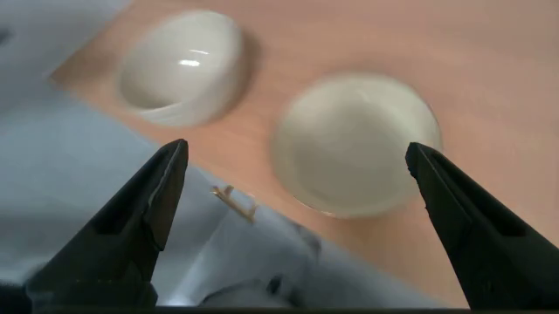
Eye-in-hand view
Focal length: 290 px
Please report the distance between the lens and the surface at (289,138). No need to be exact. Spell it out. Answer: Twenty-eight centimetres.
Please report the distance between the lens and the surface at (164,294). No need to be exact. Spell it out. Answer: One hundred centimetres.
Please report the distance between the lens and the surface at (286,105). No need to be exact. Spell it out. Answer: Thirty-one centimetres.
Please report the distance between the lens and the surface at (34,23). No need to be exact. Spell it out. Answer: Forty-five centimetres.
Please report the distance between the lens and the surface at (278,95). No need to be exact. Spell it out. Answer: Thirty-two centimetres.
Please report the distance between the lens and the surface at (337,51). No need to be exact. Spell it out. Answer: Thirty-four centimetres.
